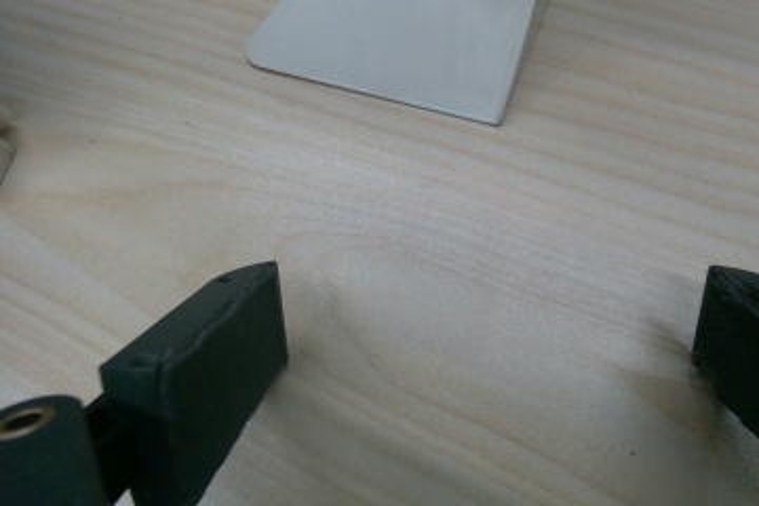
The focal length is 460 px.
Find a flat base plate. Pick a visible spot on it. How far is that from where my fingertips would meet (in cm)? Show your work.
Where the fingertips would meet: at (482, 279), depth ≈ 11.2 cm
Flat base plate: at (401, 49), depth ≈ 14.4 cm
Ahead = object depth − fingertip depth = 14.4 − 11.2 = 3.2 cm
Right of the fingertips ≈ -2.3 cm
Down from the fingertips ≈ -7.1 cm
Straight-line distance = √(ahead² + right² + down²) = √(3.2² + (-2.3)² + (-7.1)²) = 8.1 cm
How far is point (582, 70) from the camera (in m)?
0.141
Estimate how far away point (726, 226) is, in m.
0.115
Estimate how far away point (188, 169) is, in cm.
12.5
